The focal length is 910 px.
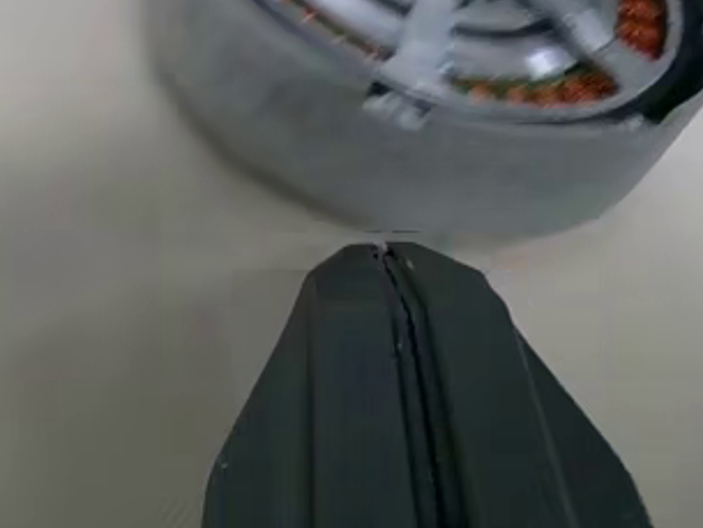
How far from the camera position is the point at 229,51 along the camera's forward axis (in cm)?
12.3

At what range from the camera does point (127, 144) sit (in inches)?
5.26

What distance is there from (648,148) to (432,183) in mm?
35

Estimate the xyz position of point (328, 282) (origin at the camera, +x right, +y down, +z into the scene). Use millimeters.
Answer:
(-2, 2, 83)

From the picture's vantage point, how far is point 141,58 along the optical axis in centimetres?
14.4

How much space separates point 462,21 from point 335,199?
0.105 feet

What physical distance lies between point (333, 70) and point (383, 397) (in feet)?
0.20

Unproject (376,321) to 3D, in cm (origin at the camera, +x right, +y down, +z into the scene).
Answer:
(0.2, 0.5, 7.5)

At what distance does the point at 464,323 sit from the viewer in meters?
0.07

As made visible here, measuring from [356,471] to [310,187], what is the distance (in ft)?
0.25

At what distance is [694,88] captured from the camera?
0.14m

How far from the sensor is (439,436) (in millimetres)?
65

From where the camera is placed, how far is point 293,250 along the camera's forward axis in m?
0.13

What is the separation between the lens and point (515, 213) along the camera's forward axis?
13.7cm

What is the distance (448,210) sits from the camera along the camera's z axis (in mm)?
134

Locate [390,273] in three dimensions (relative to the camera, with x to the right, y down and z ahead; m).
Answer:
(0.003, 0.001, 0.084)
